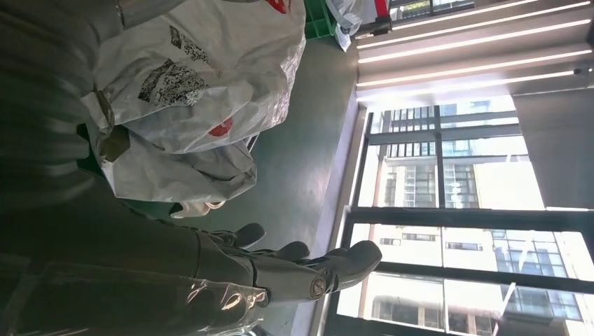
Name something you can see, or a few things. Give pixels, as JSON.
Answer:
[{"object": "package", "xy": [204, 84]}]

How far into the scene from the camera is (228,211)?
439 millimetres
